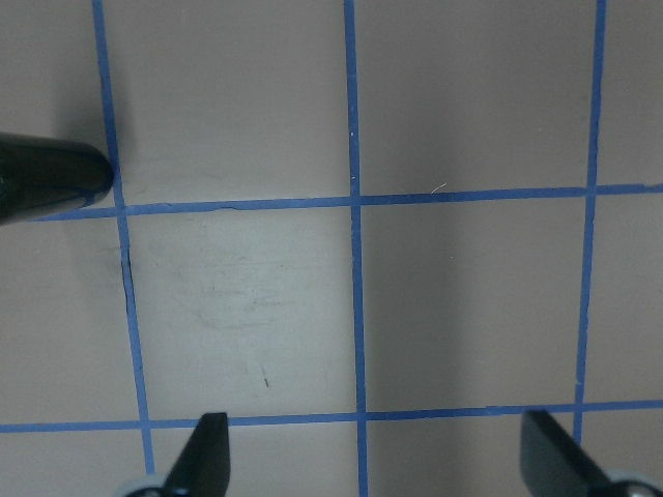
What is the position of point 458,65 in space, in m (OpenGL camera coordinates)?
(0.119, 0.178, -0.468)

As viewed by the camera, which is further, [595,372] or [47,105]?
[595,372]

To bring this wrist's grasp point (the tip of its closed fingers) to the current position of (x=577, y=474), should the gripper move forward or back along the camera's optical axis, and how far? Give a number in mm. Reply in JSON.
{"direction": "back", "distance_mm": 49}

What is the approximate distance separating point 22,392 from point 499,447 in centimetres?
53.4

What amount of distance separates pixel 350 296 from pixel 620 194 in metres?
0.296

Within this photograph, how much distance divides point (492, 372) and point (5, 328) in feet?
1.733

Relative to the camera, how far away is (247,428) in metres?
0.534

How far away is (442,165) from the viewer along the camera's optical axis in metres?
0.485

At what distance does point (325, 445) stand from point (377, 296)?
7.15 inches

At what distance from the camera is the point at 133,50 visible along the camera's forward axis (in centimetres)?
46.5

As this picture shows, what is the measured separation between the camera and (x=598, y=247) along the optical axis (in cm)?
49.9

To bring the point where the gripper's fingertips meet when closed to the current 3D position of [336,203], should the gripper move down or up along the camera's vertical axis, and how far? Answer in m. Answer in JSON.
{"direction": "up", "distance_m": 0.104}

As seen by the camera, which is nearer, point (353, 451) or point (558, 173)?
point (558, 173)

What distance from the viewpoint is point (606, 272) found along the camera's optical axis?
50.4 cm

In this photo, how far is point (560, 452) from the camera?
0.120 metres

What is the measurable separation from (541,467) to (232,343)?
0.423 metres

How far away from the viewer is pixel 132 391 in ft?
1.726

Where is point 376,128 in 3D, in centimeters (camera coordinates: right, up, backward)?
(4.0, 11.9, -47.8)

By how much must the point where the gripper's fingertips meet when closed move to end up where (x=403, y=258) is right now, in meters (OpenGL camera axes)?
(0.058, 0.047, -0.340)

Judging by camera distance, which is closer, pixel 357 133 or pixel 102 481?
pixel 357 133

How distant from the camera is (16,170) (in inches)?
13.65

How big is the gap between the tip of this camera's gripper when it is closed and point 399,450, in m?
0.419

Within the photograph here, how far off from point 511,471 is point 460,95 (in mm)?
418

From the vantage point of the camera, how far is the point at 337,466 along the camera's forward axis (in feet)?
1.777

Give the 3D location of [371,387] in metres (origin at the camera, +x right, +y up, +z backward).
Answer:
(0.039, -0.154, -0.525)
